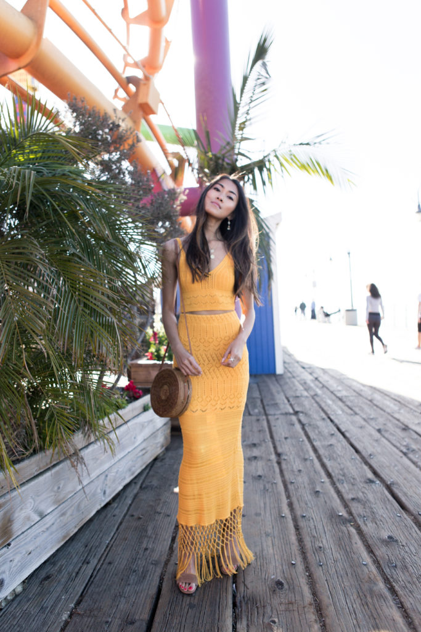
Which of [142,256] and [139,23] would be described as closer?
[142,256]

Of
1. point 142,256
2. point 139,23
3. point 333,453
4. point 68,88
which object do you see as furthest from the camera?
point 139,23

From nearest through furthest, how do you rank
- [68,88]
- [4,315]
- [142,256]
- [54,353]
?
[4,315] < [54,353] < [142,256] < [68,88]

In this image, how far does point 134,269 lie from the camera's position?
6.02 feet

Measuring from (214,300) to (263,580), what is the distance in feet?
4.21

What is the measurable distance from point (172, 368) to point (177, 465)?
171 centimetres

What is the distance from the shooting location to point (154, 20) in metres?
5.37

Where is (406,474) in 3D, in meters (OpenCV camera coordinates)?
(1.38, 1.12, 2.80)

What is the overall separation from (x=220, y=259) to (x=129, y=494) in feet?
5.86

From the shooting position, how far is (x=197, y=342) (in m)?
1.88

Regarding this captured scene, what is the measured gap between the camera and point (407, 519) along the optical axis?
7.29ft

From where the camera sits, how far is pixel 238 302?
2291 millimetres

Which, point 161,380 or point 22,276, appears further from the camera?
point 161,380

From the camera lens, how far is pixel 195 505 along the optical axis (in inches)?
71.8

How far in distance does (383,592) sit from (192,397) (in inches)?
44.2

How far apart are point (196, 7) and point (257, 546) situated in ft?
24.2

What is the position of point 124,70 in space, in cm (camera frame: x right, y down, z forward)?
(-126, -362, 586)

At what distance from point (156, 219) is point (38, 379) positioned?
2720mm

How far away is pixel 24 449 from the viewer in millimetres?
2047

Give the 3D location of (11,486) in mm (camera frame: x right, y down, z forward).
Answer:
(-875, 749, 1748)

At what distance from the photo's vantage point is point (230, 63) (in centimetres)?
639

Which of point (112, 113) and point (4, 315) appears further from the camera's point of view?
point (112, 113)

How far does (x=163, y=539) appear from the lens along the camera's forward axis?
7.16 ft
